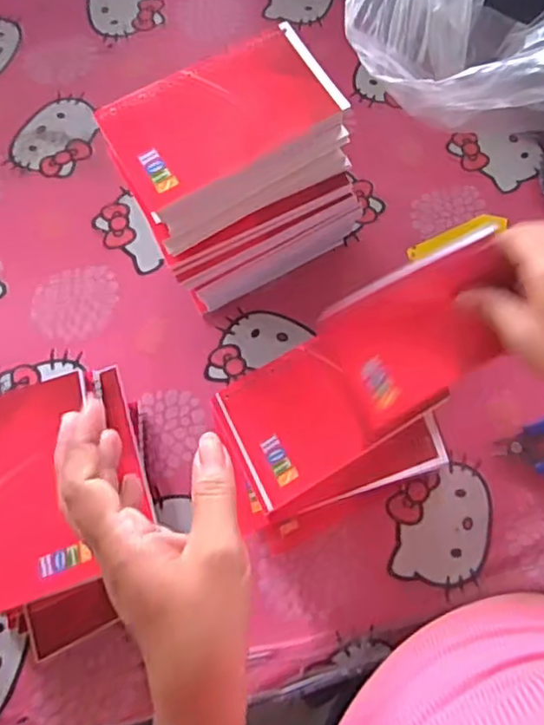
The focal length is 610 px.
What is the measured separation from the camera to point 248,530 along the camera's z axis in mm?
481

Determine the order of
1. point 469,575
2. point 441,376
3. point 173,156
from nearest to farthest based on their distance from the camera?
point 173,156 < point 441,376 < point 469,575

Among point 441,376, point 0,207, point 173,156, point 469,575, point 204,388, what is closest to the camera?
point 173,156

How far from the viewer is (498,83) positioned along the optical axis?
0.403 m

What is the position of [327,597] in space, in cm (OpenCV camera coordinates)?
(4.3, 15.1, 46.3)

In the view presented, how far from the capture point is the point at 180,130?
0.369 meters

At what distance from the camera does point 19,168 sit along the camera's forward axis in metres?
0.572

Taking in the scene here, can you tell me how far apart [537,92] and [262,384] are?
11.54 inches

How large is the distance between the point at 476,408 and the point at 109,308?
0.304m

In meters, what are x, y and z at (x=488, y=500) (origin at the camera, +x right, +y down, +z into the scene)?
(0.159, 0.096, 0.458)

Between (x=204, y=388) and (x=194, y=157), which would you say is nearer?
(x=194, y=157)

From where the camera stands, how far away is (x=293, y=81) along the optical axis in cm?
37.1

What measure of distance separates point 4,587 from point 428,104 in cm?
42.3

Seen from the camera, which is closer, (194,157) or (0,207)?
(194,157)

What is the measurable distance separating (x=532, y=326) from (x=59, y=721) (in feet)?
1.267

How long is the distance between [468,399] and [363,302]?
12.3cm

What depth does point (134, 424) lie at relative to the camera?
48.7cm

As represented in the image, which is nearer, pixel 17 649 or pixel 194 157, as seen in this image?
pixel 194 157

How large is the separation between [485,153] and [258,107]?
254mm

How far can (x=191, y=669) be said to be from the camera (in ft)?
0.995

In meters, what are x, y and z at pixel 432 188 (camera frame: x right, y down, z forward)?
(0.142, -0.154, 0.512)

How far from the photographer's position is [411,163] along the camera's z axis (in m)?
0.520

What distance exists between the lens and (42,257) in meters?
0.553
